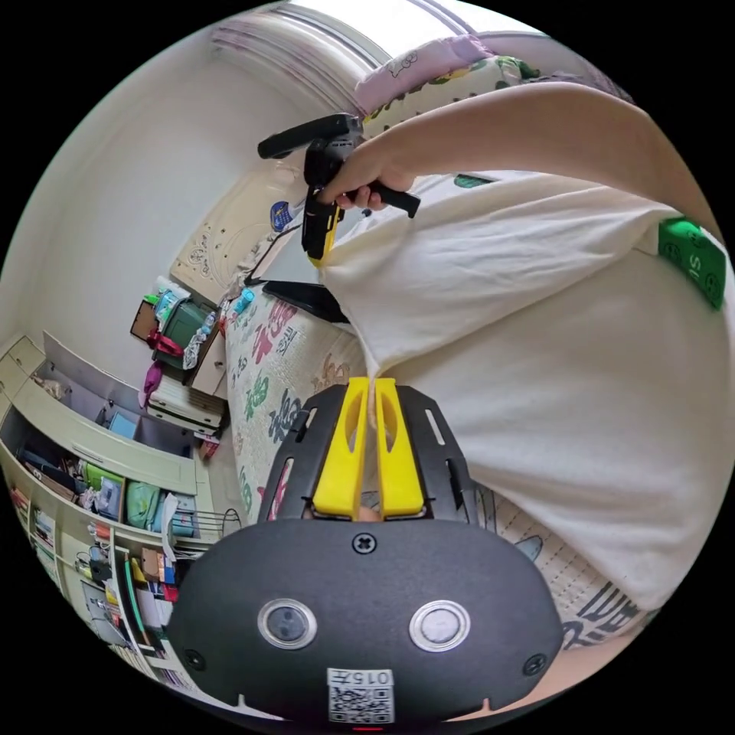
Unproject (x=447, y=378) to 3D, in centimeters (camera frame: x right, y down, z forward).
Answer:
(12.0, 0.6, 32.3)

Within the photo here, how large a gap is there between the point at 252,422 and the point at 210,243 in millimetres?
3574

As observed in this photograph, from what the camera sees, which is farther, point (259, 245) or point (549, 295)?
point (259, 245)

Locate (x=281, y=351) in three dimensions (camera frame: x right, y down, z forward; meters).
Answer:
(-0.343, -0.090, 0.781)

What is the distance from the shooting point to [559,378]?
0.712 ft

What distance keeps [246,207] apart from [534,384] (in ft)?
13.774

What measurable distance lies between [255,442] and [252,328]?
89.1 cm

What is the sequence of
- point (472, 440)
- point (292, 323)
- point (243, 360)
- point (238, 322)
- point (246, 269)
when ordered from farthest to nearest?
point (246, 269)
point (238, 322)
point (243, 360)
point (292, 323)
point (472, 440)

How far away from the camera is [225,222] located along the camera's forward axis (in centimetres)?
245.5

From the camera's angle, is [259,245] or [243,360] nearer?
[243,360]

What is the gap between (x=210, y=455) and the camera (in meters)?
3.276

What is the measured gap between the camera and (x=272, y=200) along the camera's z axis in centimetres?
264.3

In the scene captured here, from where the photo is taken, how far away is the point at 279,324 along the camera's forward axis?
919 mm

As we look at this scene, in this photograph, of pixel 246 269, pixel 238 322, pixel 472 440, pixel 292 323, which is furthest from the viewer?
pixel 246 269

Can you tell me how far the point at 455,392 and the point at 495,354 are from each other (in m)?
0.085

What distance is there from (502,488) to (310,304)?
76.3 cm

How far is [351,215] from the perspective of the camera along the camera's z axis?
3.181 feet

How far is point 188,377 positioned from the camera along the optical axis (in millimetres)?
2475

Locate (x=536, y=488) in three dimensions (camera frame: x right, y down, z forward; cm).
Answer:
(20.4, 14.1, 19.4)

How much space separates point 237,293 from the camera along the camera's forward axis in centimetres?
239.9

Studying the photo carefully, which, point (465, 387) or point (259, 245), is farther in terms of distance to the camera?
point (259, 245)

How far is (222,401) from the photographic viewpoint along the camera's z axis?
313.4cm

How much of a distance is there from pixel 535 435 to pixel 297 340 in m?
0.705
